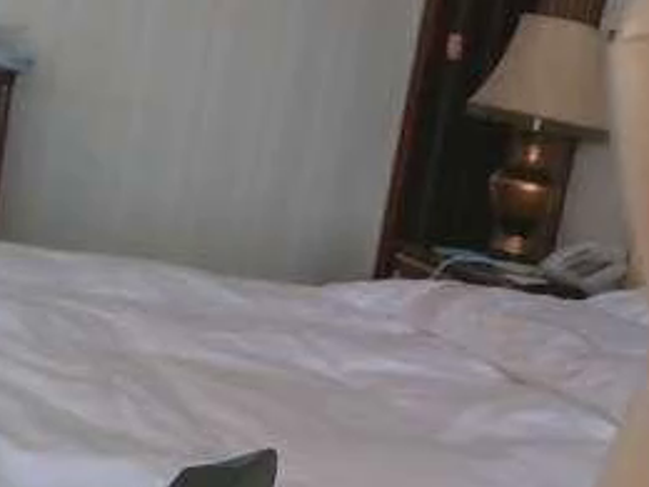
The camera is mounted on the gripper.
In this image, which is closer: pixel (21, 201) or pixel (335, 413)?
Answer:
Pixel (335, 413)
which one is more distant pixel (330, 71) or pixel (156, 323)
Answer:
Pixel (330, 71)
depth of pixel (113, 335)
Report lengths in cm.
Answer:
About 130 centimeters
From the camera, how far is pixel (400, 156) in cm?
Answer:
About 411 centimeters
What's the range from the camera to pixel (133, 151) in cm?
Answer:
About 376 centimeters
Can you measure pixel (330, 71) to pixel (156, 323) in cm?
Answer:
About 274 centimeters
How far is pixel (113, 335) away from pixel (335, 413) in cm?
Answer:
About 34 centimeters
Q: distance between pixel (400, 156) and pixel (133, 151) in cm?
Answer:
About 108 centimeters
